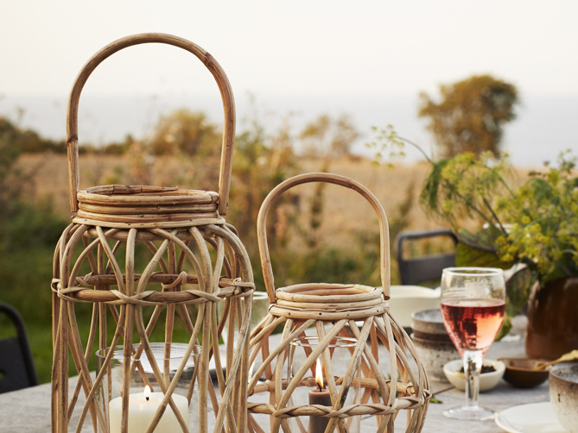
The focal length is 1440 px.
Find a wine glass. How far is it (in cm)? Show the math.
Position in the image: (472, 326)
Endpoints: (470, 419), (473, 266)
Size in pixels = √((473 − 470)² + (419 − 266)²) = 153 px
Physical size ≈ 18.8 cm
Distance = focal length × physical size / size in pixels = 1440 × 18.8 / 153 = 176.9 cm
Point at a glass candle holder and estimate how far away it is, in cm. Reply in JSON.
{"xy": [145, 418], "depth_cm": 137.4}
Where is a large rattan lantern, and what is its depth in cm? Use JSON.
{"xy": [130, 351], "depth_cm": 133.9}
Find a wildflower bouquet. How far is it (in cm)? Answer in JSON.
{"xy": [537, 215], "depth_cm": 201.8}
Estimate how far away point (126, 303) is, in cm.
132.9
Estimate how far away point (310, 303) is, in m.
1.456
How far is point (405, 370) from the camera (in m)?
1.491
